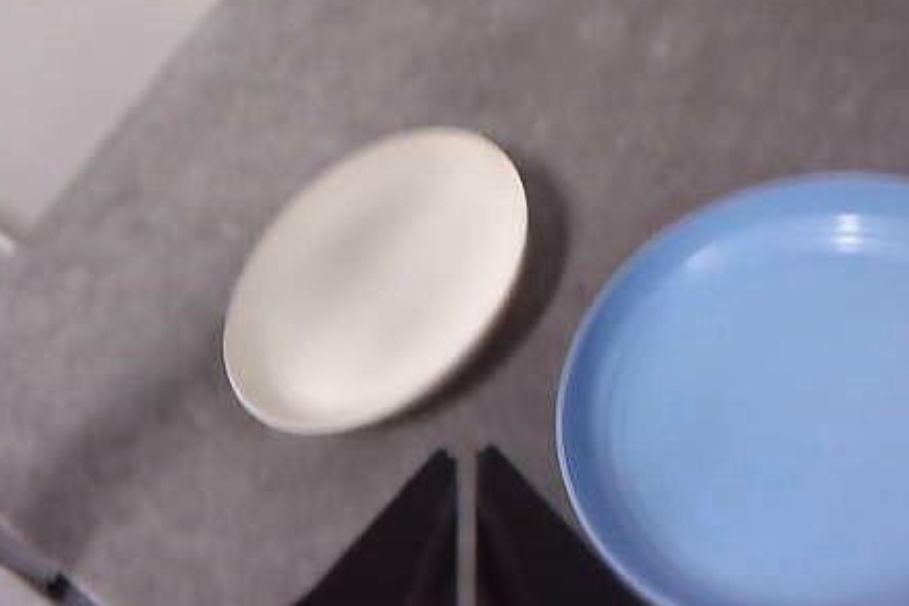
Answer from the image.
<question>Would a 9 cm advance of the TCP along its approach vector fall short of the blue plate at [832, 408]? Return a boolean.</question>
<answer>True</answer>
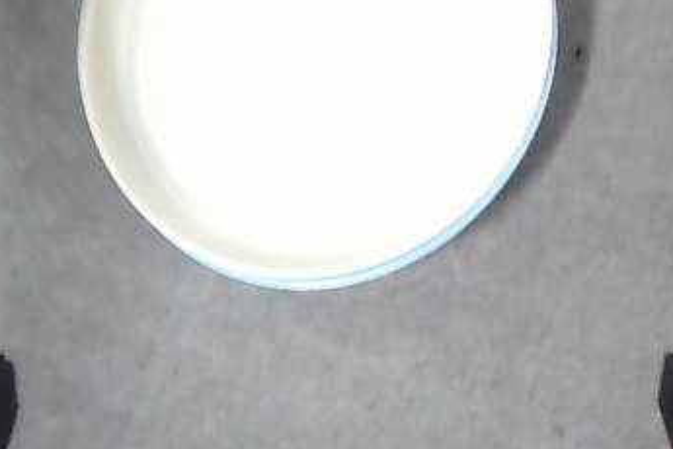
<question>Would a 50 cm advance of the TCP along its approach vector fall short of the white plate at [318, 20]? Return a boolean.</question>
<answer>False</answer>
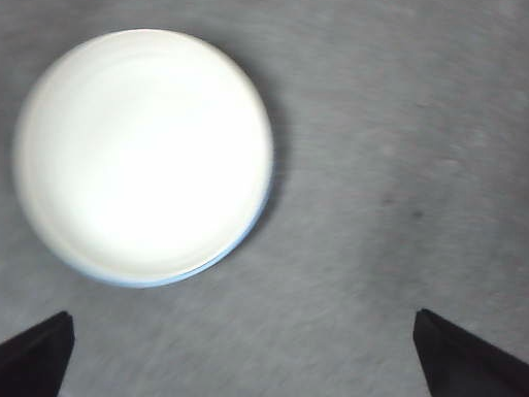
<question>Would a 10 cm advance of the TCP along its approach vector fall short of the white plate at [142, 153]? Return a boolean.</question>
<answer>True</answer>
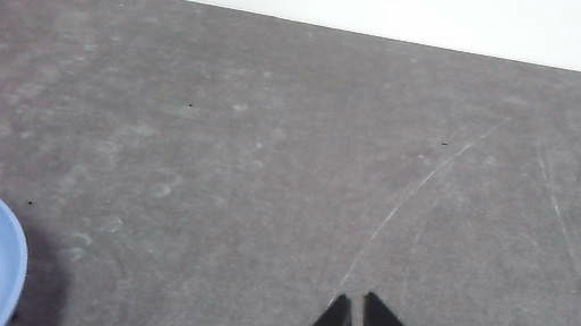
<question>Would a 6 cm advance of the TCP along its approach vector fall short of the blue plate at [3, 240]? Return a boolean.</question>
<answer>True</answer>
